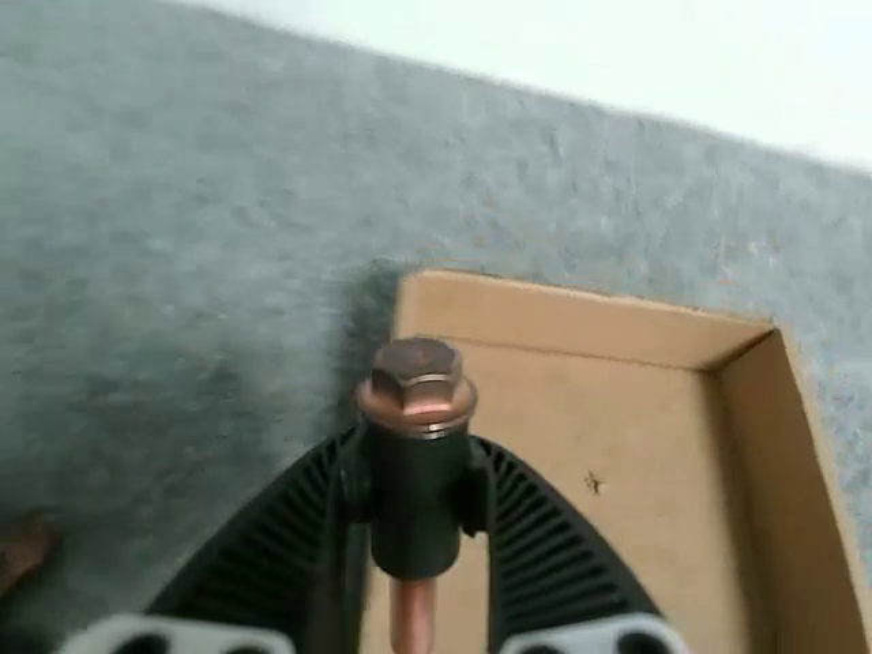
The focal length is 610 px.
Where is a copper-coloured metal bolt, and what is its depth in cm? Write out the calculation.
Pixel: (416, 394)
Edges: (373, 364), (470, 413)
Apparent span = √((470 − 373)² + (413 − 364)²) = 109 px
Actual span ≈ 1.9 cm
Distance from the camera = focal length × actual span ÷ apparent span = 610 × 1.9 ÷ 109 = 10.6 cm
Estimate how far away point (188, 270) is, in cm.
25.4
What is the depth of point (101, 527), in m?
0.20
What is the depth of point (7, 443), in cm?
20.7
